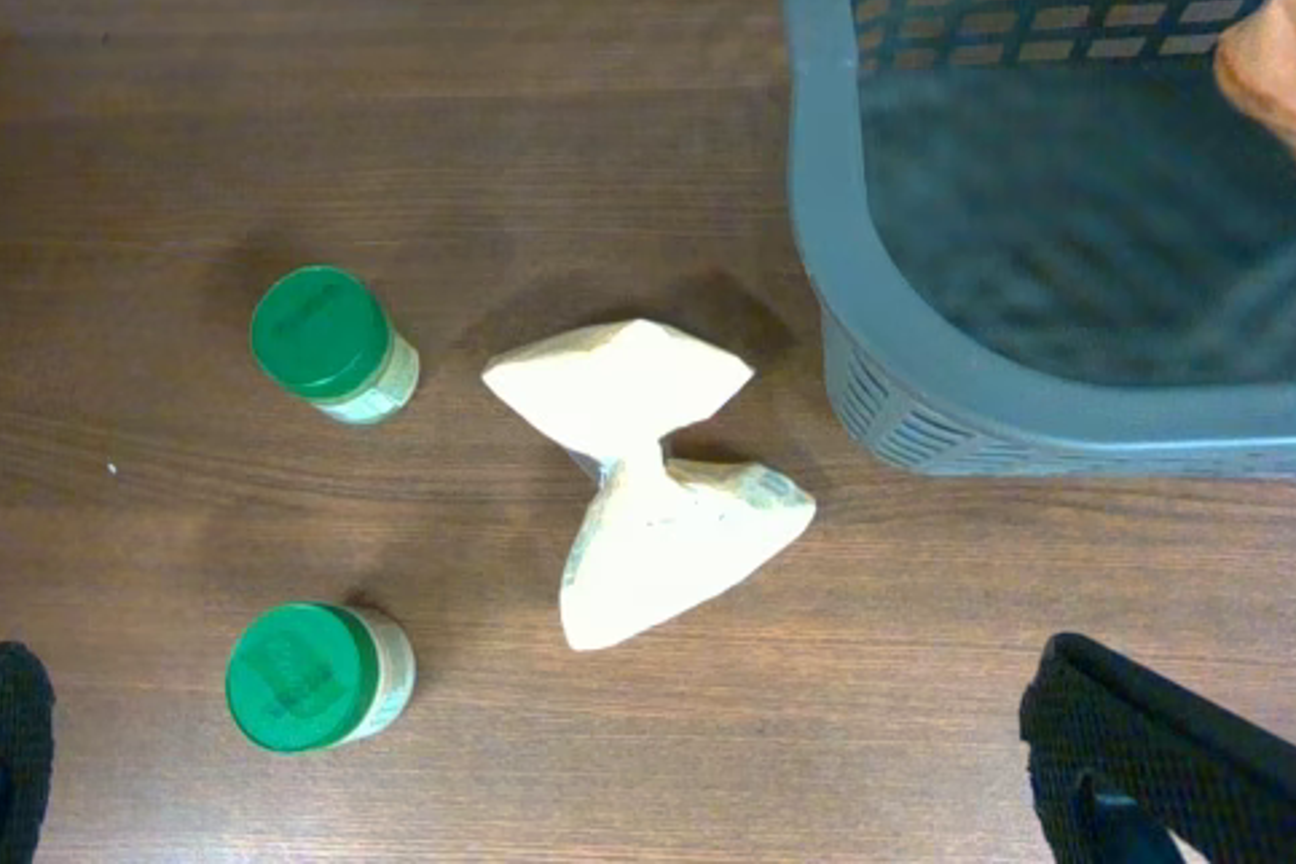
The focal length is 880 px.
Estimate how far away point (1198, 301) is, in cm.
44.7
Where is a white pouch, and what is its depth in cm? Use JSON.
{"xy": [618, 382], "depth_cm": 44.1}
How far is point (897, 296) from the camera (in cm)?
20.7
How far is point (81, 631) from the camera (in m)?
0.50
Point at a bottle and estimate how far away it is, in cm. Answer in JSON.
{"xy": [331, 350], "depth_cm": 43.9}
